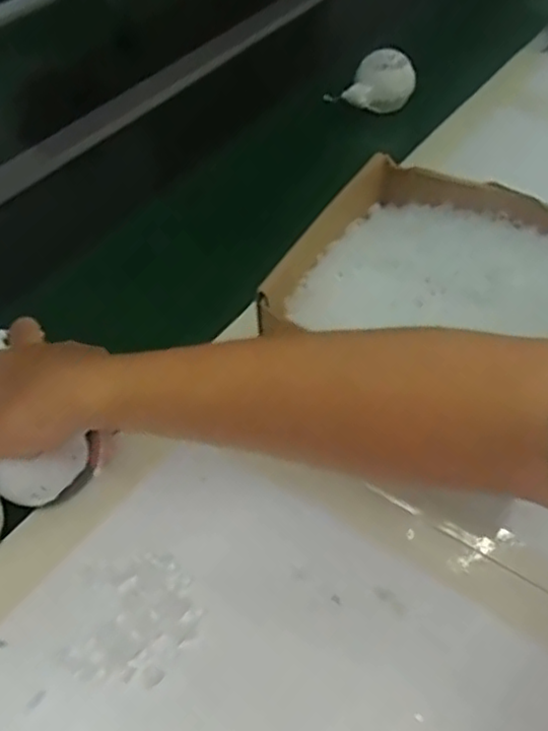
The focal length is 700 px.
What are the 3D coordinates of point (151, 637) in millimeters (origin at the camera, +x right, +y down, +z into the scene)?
(-69, 153, 390)

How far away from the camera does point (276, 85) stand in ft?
3.616

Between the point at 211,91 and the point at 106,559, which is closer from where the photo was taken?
the point at 106,559

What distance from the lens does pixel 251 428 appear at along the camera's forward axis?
0.351m

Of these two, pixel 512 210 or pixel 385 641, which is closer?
pixel 385 641

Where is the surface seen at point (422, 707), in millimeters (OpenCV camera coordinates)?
(79, 182, 369)

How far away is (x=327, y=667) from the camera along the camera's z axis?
0.384 meters

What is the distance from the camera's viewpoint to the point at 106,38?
138.6 centimetres

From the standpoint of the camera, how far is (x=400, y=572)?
1.363ft

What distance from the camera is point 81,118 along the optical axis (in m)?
1.505

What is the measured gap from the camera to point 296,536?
0.435 metres

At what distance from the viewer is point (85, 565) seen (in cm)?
42.3

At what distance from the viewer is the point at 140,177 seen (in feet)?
4.070

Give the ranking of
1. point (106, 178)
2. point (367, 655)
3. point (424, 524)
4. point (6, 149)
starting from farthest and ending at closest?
point (6, 149) > point (106, 178) > point (424, 524) > point (367, 655)

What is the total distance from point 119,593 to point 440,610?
188 millimetres

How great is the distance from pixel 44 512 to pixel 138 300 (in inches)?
36.78

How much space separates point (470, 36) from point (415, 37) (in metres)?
0.094

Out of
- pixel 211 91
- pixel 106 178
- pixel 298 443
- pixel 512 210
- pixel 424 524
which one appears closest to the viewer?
pixel 298 443

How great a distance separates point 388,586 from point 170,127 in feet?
3.152

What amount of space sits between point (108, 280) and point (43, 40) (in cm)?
48.1

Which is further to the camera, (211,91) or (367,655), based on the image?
(211,91)

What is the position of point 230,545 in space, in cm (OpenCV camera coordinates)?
(-2.7, 11.2, 43.1)

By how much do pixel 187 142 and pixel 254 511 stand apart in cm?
88.4
